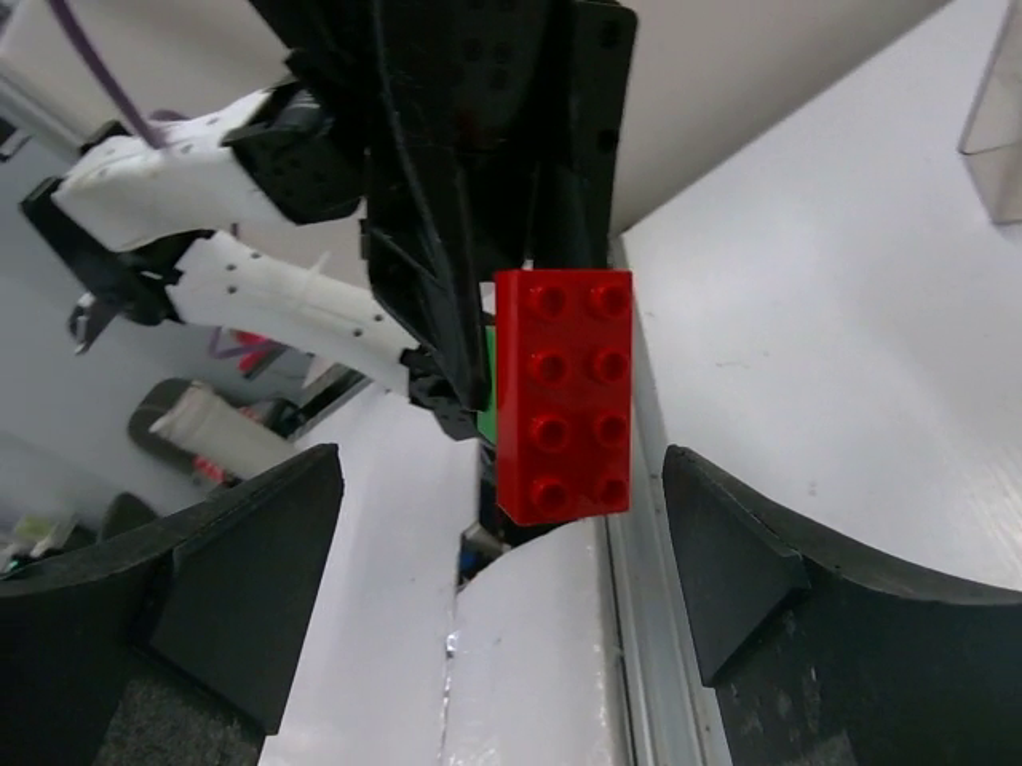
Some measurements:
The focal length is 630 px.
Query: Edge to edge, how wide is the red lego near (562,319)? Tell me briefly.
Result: 3.4 cm, roughly.
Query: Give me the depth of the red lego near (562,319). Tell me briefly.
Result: Maybe 15.2 cm.
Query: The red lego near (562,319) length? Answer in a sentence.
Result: It measures roughly 6.2 cm.
